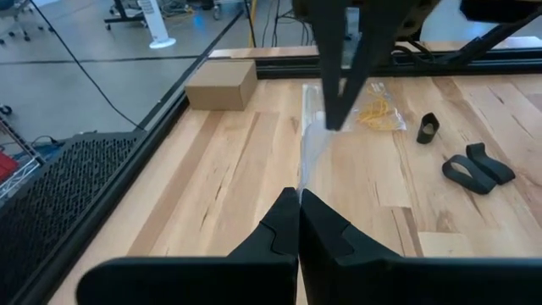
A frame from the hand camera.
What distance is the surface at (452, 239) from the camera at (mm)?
It's roughly 273 mm from the lens.
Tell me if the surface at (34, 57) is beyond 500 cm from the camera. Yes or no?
no
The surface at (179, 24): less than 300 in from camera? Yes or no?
yes
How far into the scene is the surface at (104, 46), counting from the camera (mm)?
I'd say 3391 mm.
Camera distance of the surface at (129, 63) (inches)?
The camera is 113.4 in from the surface at (129, 63).
